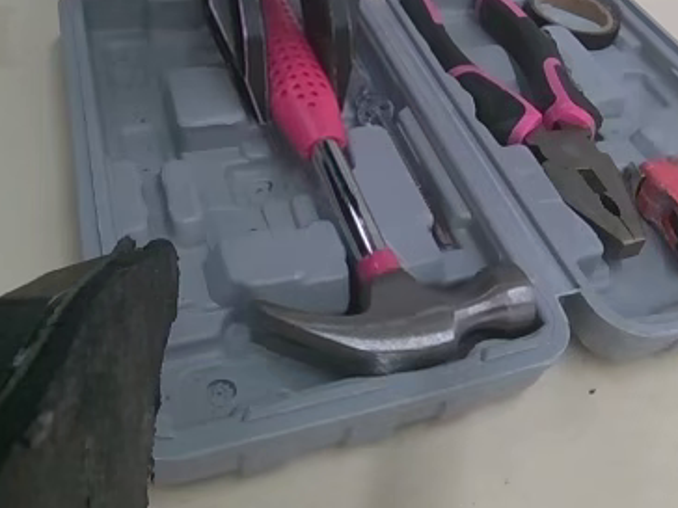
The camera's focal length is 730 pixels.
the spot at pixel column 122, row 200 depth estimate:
22.1 cm.
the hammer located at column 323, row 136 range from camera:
23.1 cm.
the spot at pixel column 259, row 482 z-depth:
18.2 cm.
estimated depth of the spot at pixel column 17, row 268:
21.5 cm.
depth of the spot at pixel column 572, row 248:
22.1 cm.
